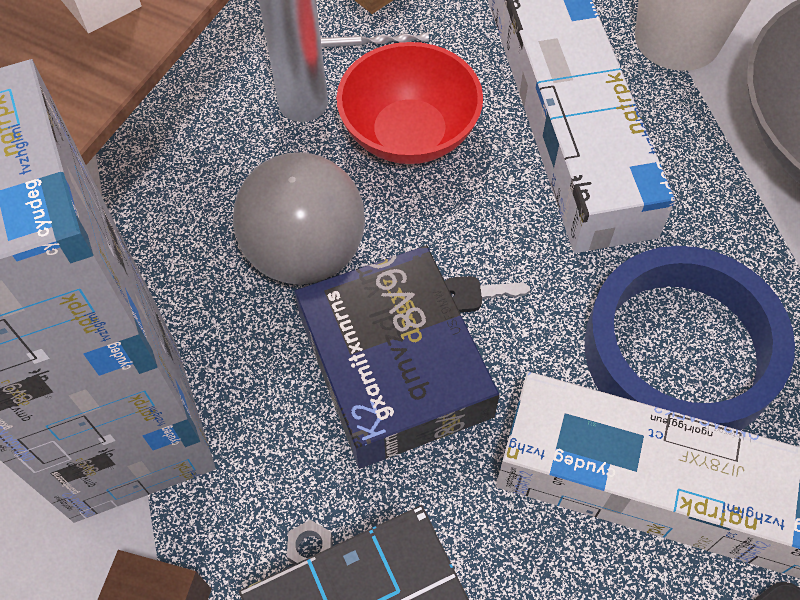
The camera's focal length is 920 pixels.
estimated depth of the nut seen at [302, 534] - 419 mm
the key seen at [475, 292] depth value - 483 mm
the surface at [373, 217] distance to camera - 511 mm
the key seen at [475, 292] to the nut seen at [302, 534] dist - 152 mm
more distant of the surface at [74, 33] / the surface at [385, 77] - the surface at [385, 77]
